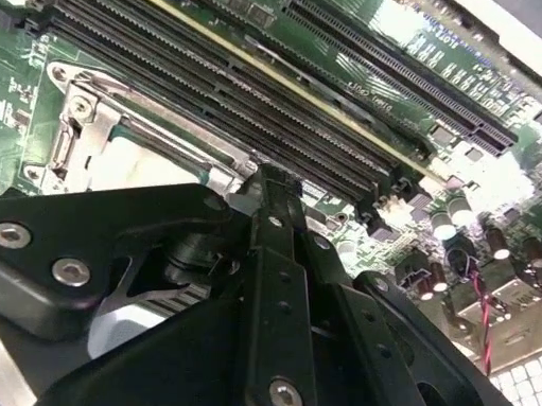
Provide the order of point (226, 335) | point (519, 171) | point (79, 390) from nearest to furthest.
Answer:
point (79, 390) < point (226, 335) < point (519, 171)

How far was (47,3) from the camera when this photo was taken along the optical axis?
0.431 ft

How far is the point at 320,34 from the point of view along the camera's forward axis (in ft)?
0.42

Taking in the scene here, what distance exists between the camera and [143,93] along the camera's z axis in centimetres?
15.5

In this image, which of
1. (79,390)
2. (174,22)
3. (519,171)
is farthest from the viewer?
(519,171)

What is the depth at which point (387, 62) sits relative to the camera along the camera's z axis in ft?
0.43

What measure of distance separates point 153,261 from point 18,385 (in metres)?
0.05

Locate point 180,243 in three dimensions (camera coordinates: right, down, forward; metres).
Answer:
(-0.022, 0.010, 0.103)

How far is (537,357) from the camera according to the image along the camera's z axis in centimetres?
17.0

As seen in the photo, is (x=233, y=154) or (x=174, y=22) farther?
(x=233, y=154)

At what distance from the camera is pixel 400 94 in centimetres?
14.8

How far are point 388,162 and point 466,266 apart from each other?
0.06 metres

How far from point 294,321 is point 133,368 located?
31 mm

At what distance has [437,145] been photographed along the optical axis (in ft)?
0.52

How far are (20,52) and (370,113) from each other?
130 mm

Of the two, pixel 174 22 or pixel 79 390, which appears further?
pixel 174 22

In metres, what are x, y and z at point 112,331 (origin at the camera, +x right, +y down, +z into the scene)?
(-0.087, 0.071, 0.225)

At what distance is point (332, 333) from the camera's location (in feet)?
0.30

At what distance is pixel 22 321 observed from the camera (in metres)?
0.06

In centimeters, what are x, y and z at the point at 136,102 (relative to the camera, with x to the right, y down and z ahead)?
(-5.1, -3.8, 15.6)

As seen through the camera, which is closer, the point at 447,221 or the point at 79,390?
the point at 79,390

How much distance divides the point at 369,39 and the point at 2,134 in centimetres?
15.3

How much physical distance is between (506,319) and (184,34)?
0.18 metres
